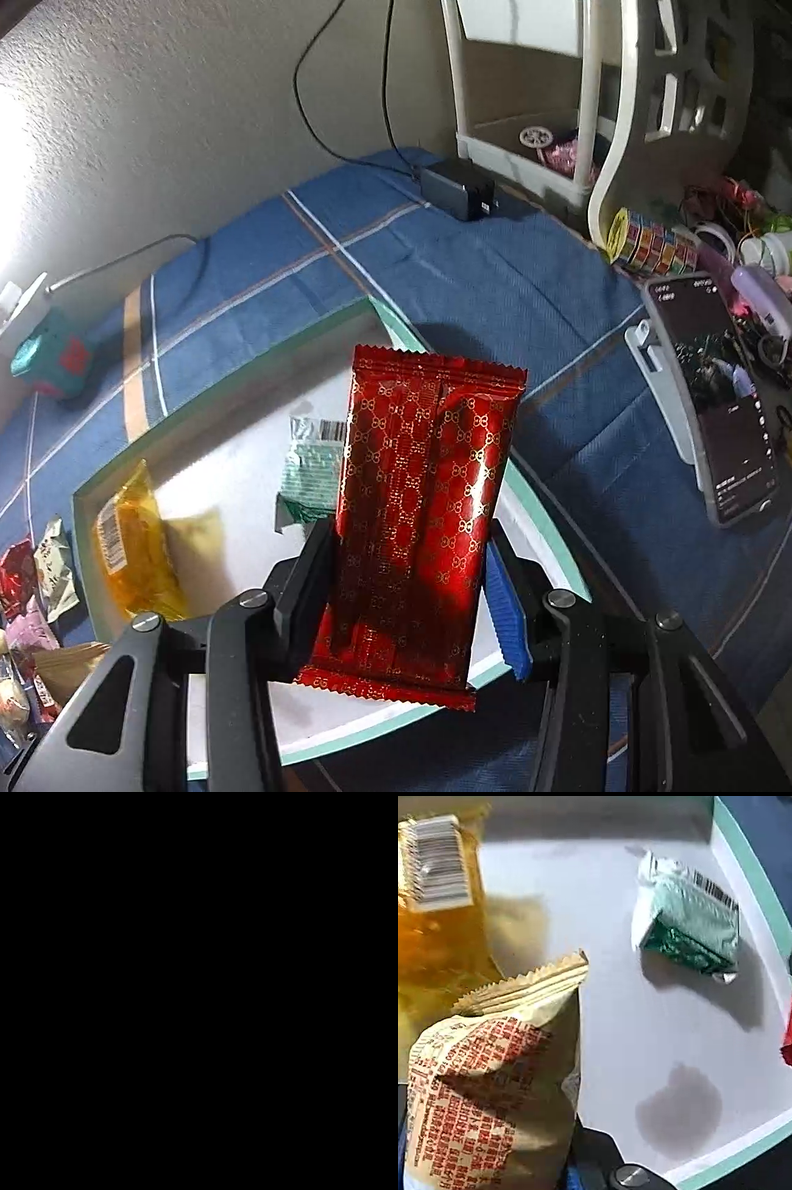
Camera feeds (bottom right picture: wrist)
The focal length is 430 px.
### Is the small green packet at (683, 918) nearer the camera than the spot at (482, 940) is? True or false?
False

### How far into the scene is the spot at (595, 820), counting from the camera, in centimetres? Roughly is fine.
27

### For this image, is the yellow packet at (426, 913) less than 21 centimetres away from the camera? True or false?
True

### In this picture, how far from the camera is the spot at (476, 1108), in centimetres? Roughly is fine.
8

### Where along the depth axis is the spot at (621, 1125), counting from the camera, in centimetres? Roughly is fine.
21

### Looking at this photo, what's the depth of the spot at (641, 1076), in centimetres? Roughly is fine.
22

